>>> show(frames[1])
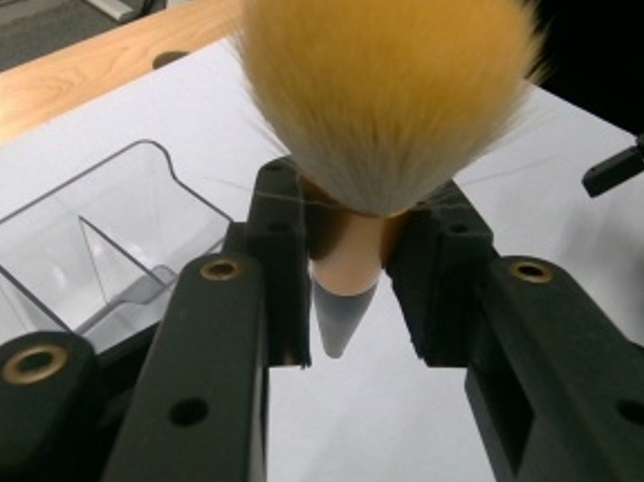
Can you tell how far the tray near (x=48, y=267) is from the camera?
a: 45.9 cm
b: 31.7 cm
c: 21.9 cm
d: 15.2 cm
c
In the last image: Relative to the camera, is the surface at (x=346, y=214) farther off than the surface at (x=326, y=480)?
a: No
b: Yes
a
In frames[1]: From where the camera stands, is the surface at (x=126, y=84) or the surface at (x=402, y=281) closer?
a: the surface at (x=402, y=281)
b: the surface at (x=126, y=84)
a
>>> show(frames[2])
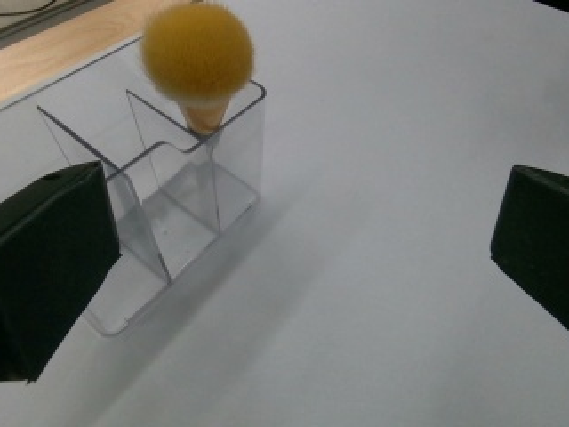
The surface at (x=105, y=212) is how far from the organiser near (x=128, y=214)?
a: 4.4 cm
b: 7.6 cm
b
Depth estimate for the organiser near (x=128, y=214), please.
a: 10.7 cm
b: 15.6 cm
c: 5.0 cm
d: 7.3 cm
b
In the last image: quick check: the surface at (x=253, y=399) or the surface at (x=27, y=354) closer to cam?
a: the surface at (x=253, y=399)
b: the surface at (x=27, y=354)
b
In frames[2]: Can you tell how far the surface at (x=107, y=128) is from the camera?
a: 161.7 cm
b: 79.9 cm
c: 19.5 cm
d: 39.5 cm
c
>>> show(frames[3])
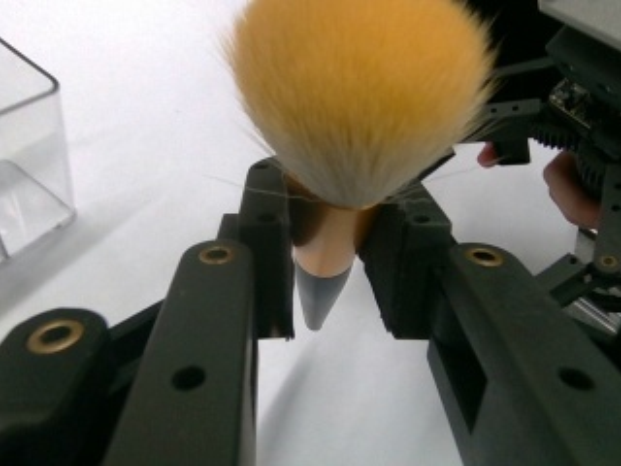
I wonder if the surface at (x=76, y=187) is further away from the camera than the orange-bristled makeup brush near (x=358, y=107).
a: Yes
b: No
a
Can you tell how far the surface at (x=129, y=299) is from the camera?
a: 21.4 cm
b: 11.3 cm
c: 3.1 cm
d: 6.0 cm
a
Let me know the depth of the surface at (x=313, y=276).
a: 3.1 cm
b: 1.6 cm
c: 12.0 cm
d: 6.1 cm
c
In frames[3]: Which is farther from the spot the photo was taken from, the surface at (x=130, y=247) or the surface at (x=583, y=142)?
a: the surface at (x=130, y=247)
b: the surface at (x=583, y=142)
a
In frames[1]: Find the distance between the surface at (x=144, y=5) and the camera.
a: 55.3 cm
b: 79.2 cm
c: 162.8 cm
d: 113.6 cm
c
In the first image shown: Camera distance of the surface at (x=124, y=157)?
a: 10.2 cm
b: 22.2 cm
b
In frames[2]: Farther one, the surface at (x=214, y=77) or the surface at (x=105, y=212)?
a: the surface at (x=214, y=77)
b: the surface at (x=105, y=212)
a
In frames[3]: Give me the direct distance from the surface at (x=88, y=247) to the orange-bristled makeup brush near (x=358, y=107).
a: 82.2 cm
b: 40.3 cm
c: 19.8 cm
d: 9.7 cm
c
